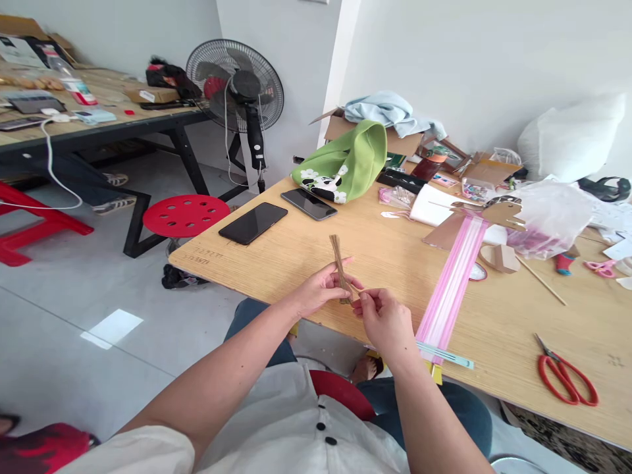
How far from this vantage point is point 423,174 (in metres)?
0.746

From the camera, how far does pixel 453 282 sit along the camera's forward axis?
1.220 ft

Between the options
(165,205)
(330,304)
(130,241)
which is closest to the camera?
(330,304)

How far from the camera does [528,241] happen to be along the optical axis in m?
0.534

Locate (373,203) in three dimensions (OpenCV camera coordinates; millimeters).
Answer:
(175, -136, 627)

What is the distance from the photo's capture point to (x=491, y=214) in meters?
0.394

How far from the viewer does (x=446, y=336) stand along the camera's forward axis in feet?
1.108

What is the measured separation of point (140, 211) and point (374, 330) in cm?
128.1

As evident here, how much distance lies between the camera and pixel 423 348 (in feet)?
1.071

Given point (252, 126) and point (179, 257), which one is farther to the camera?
point (252, 126)

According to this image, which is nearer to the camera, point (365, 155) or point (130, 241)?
point (365, 155)

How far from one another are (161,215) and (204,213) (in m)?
0.160

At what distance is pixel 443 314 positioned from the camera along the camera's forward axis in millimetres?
349

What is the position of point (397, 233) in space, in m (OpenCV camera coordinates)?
(0.213, -0.012, 0.537)

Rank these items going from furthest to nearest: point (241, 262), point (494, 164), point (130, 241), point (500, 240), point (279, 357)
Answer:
1. point (130, 241)
2. point (494, 164)
3. point (500, 240)
4. point (279, 357)
5. point (241, 262)

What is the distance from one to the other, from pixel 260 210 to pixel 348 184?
60.09 inches

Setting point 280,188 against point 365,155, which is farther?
point 280,188

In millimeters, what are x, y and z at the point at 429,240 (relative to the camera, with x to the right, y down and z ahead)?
(289, 11, 521)

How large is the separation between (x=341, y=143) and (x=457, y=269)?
0.512 m

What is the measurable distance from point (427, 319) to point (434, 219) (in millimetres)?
383

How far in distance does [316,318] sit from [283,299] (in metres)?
0.080

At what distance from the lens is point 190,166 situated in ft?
3.780

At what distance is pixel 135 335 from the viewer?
3.126 ft
